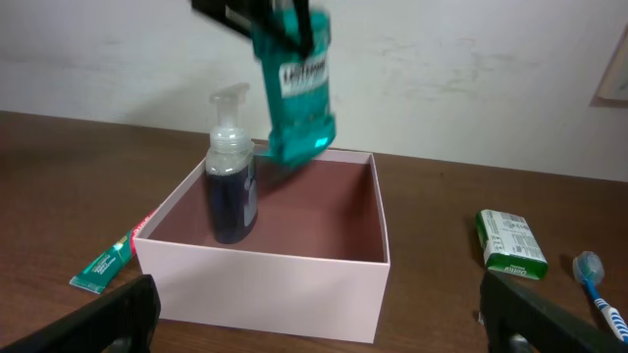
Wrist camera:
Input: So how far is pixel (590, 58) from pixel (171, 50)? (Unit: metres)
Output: 0.708 metres.
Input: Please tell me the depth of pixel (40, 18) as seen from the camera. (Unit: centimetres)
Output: 63.0 centimetres.
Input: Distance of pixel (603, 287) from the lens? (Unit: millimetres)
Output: 334 millimetres.
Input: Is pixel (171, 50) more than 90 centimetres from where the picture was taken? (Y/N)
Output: N.
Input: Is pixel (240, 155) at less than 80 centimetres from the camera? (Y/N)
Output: Y.
